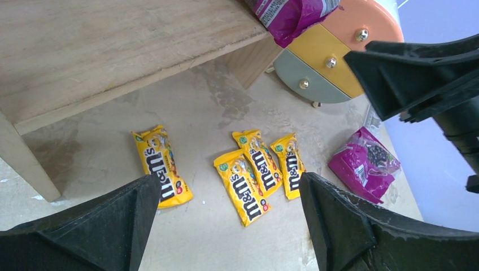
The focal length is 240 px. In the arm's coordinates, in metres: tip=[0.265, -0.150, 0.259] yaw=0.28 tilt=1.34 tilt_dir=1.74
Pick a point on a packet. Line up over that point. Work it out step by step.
Packet: at (153, 147)
Where the gripper would land: (156, 227)
Error right in the image ≈ -0.027 m
Error up in the image ≈ 0.106 m
Image right, in the arm's axes = (cos(yaw), sin(yaw)) = (cos(0.28), sin(0.28)) = (0.961, 0.276)
Image up, in the arm's axes = (-sin(yaw), cos(yaw)) = (-0.276, 0.961)
Move = error right * image right + error up * image up = -0.027 * (0.961, 0.276) + 0.106 * (-0.276, 0.961) = (-0.055, 0.094) m
Target = tip + move = (0.265, -0.150) + (-0.055, 0.094) = (0.210, -0.056) m
Length of the move = sqrt((-0.055)^2 + 0.094^2) = 0.109 m
Lined up already (within 0.02 m)? 0.109 >= 0.02, so no
